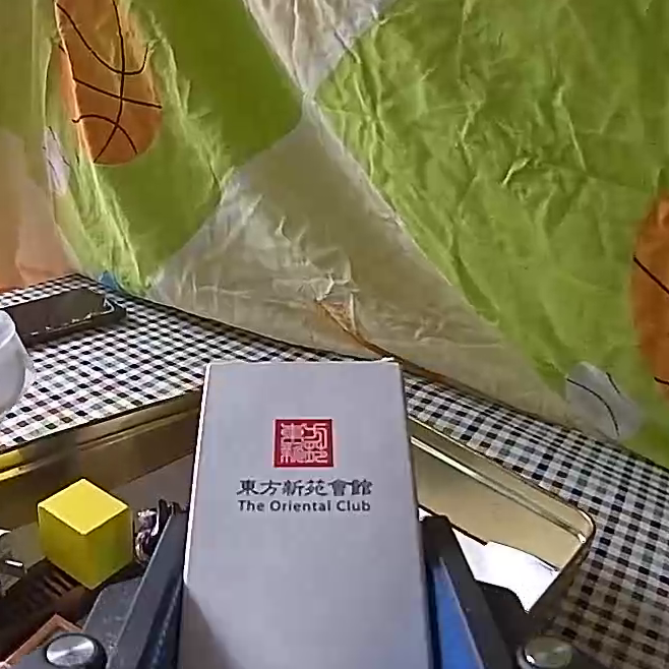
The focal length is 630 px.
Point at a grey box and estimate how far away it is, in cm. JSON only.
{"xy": [305, 646], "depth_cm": 9.1}
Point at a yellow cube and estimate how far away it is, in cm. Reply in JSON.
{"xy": [84, 531], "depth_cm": 21.2}
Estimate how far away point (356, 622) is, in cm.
9.3
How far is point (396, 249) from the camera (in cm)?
43.6
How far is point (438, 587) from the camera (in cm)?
9.8
